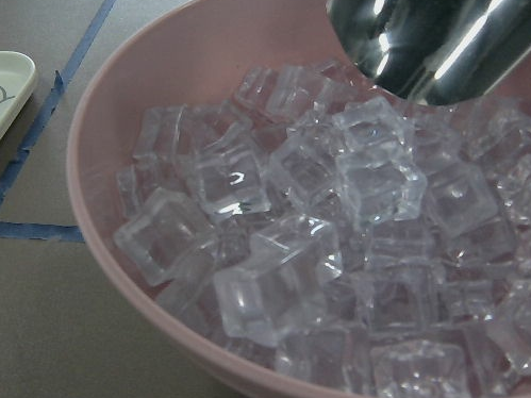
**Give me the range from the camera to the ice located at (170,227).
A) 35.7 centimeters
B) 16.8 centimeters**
B

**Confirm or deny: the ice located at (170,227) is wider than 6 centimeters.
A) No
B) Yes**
A

